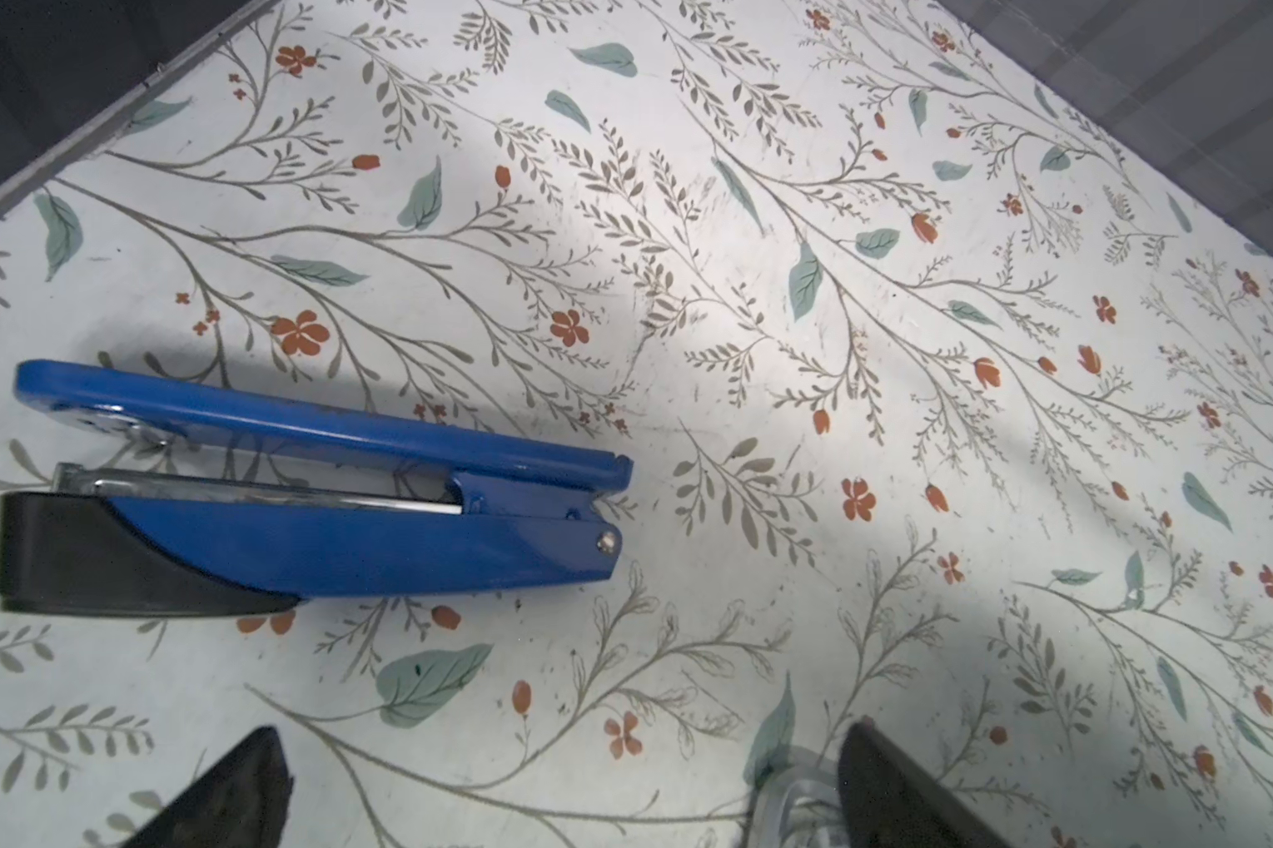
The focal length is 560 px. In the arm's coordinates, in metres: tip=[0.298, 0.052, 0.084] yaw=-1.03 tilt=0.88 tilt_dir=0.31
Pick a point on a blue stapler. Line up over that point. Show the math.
Blue stapler: at (128, 543)
Where the gripper would land: (488, 729)
Error right in the picture ≈ -0.087 m
Error up in the picture ≈ 0.039 m
Picture right, in the arm's axes = (cos(yaw), sin(yaw)) = (cos(-1.03), sin(-1.03)) = (0.515, -0.857)
Picture up, in the arm's axes = (-sin(yaw), cos(yaw)) = (0.857, 0.515)
Move = error right × picture right + error up × picture up = -0.087 × (0.515, -0.857) + 0.039 × (0.857, 0.515) = (-0.011, 0.095) m
Goal = tip + move = (0.298, 0.052) + (-0.011, 0.095) = (0.287, 0.147) m
Distance to move = √((-0.011)² + 0.095²) = 0.096 m
Already lined up (within 0.02 m)? 0.096 ≥ 0.02, so no
